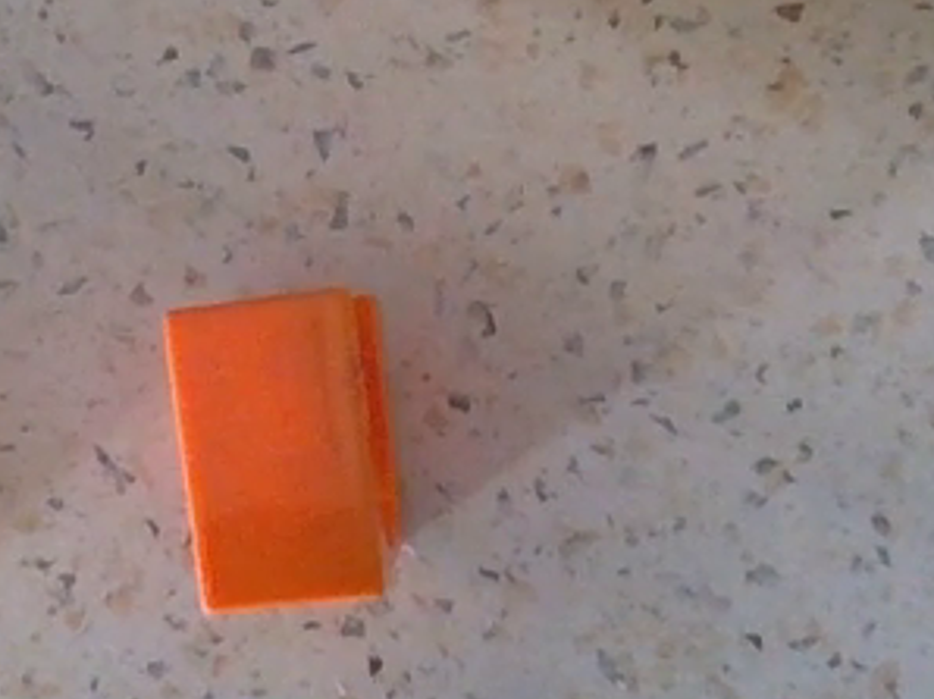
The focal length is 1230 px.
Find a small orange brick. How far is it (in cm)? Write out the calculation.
Position in the image: (286, 452)
Opposite edges: (269, 295), (301, 607)
Span in pixels = √((301 − 269)² + (607 − 295)²) = 314 px
Physical span ≈ 3.2 cm
Distance = focal length × physical span ÷ span in pixels = 1230 × 3.2 ÷ 314 = 12.5 cm
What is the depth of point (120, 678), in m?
0.16
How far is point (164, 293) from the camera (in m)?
0.16
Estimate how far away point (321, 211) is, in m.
0.15
